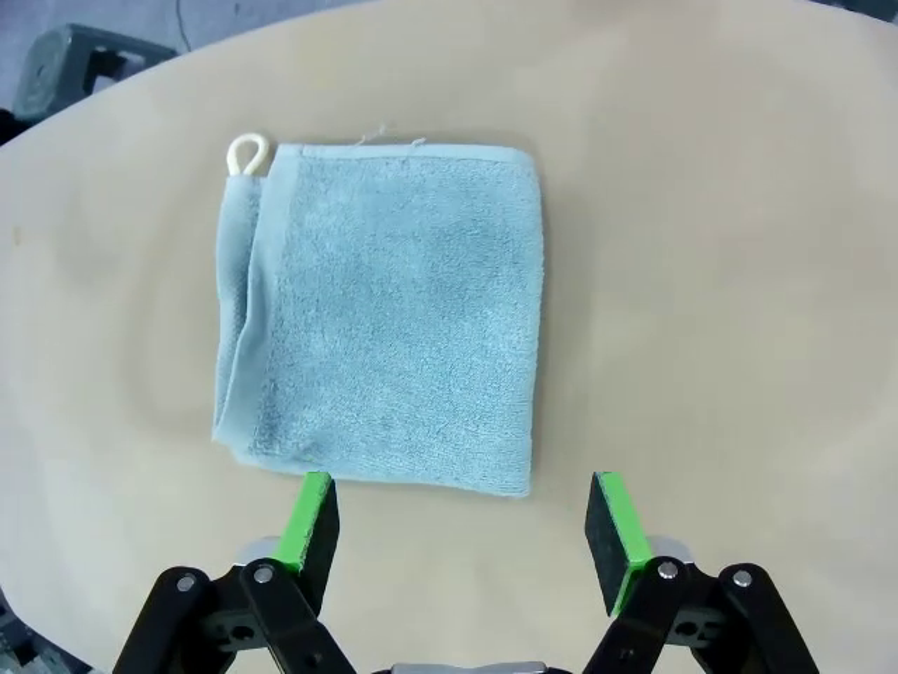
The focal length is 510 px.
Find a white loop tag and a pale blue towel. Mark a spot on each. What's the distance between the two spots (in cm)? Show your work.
White loop tag: at (257, 139), depth ≈ 27.4 cm
Pale blue towel: at (382, 266), depth ≈ 26.9 cm
Difference across the image ≈ 11.5 cm
Depth difference = 27.4 - 26.9 = 0.5 cm
Straight-line distance = √(difference across the image² + depth difference²) = √(11.5² + 0.5²) = 11.5 cm
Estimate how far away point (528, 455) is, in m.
0.261
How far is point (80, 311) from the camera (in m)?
0.329
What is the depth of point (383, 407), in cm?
28.0
